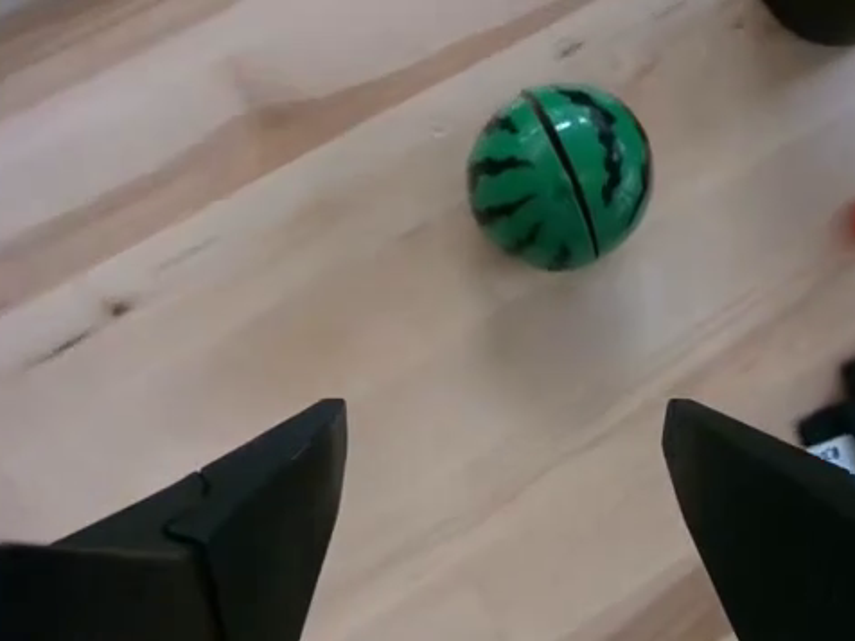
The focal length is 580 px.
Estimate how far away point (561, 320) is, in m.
0.24
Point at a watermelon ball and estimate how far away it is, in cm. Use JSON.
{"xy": [559, 158], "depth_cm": 17.2}
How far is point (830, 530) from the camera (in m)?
0.07
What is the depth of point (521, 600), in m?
0.24
